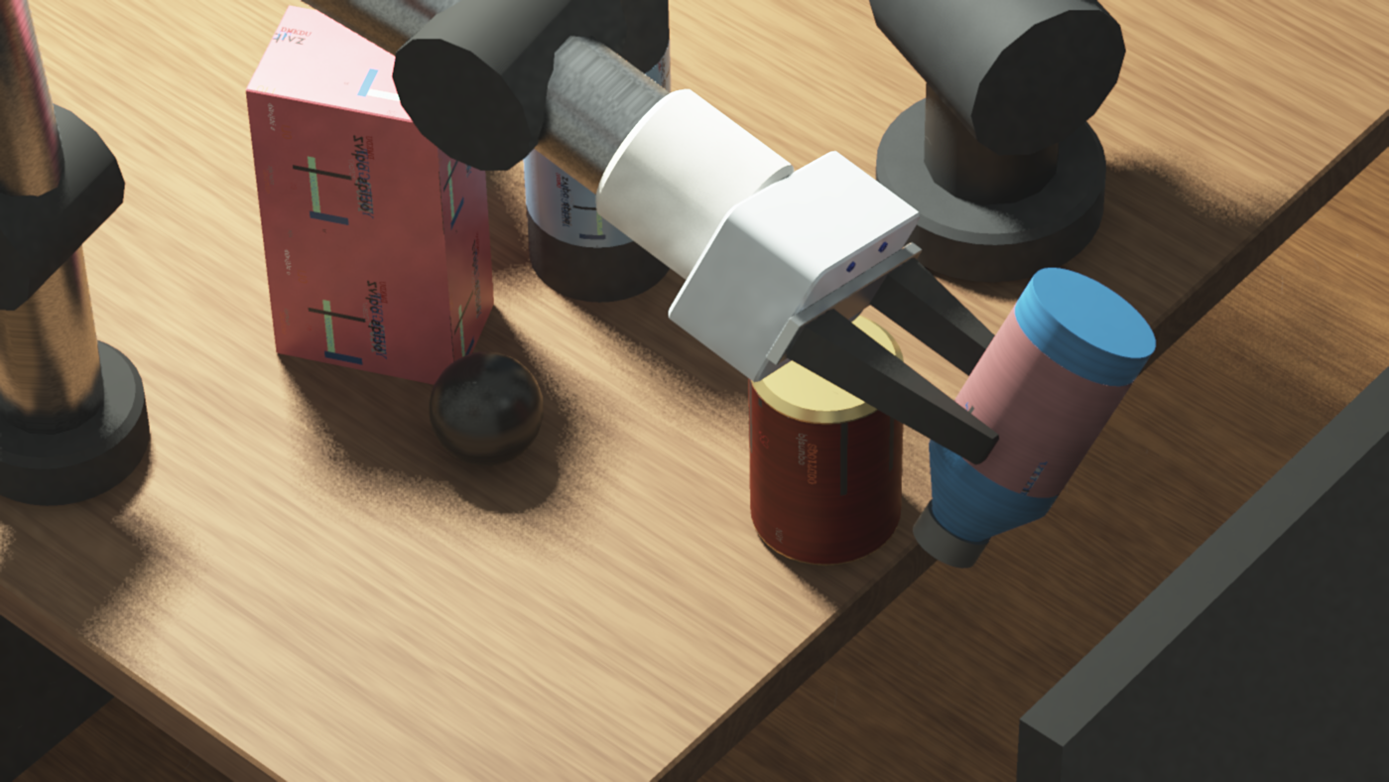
Distance of the bottle at (x=1034, y=410) from the lens?
=> It's roughly 1.91 m from the lens.
Checking: how far is the can at (x=822, y=464) from my camera right now?
=> 2.25 m.
Range to the box at (x=361, y=211)?
=> The depth is 2.32 m.
Tell me the distance from the viewpoint to the surface at (x=666, y=55).
=> It's 2.35 m away.
Find the distance between the surface at (x=840, y=446) and the camera.
=> Close to 2.24 m.
